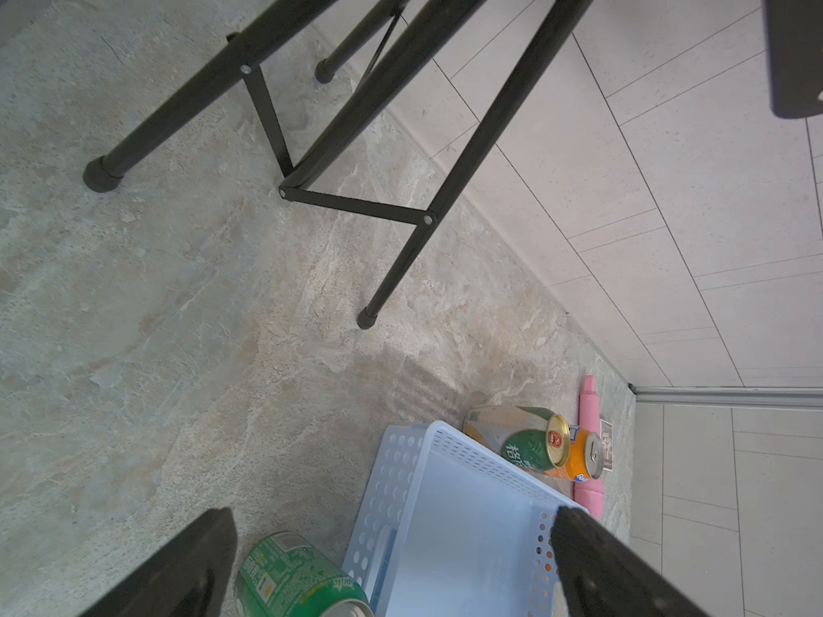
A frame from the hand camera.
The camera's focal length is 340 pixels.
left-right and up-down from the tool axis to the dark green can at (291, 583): 7 centimetres left / 15 centimetres down
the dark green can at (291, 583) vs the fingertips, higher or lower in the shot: Lower
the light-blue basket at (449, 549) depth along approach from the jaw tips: 19 centimetres
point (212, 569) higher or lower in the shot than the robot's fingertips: Lower
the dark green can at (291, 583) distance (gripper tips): 18 centimetres
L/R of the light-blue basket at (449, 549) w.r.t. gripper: Right
